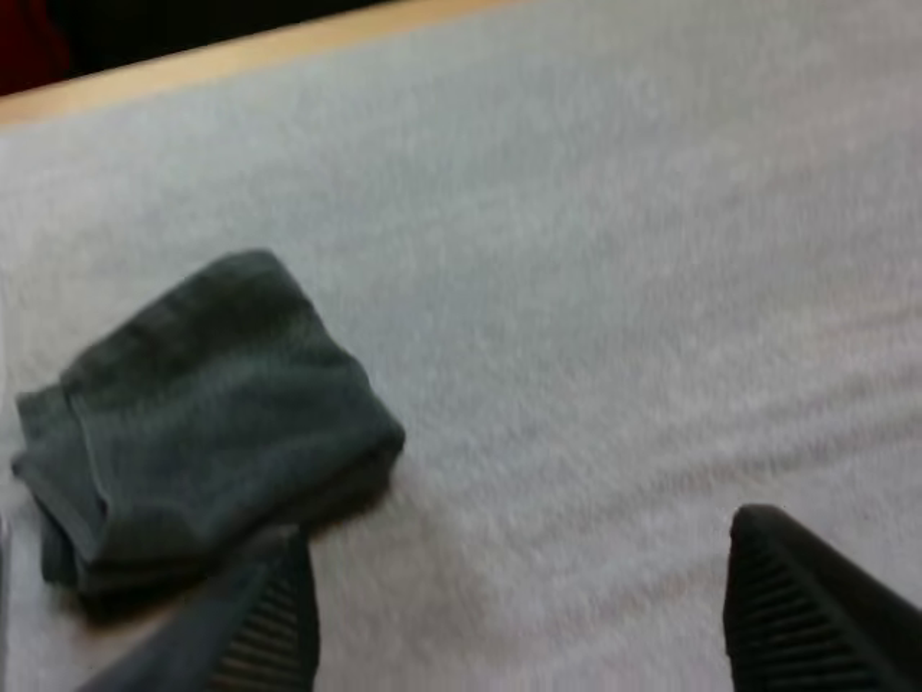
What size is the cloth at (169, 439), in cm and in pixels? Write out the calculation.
Real size ≈ 15.6 cm
Edges: (42, 505), (344, 351)
Size in pixels = √((344 − 42)² + (505 − 351)²) = 339 px
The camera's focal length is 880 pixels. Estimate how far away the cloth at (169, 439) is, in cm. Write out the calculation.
Distance from the camera = focal length × real size ÷ size in pixels = 880 × 15.6 ÷ 339 = 40.5 cm
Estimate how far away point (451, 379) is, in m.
0.490
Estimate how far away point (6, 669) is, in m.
0.403
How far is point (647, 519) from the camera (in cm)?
42.2
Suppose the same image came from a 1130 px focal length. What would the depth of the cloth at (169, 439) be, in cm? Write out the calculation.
Distance from the camera = focal length × real size ÷ size in pixels = 1130 × 15.6 ÷ 339 = 52.0 cm
